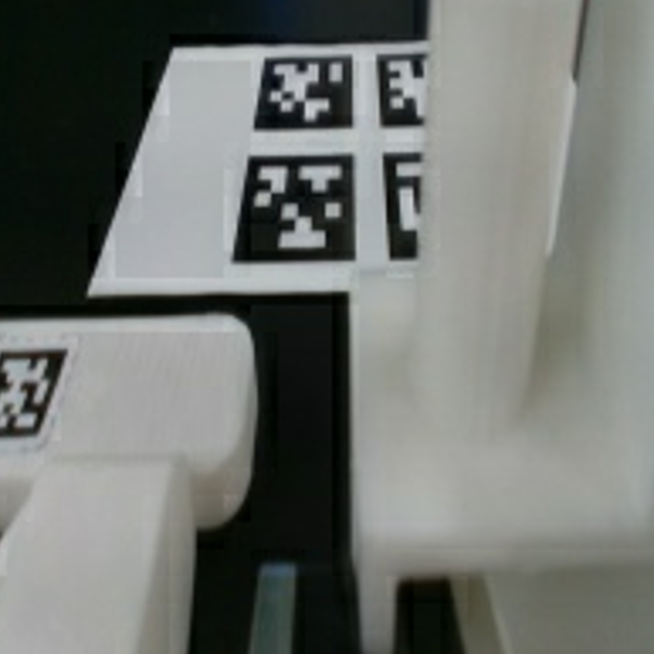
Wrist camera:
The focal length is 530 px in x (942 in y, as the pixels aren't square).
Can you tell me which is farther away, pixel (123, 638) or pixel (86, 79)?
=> pixel (86, 79)
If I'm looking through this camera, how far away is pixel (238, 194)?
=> 23.1 centimeters
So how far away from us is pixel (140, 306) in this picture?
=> 19.6 centimeters
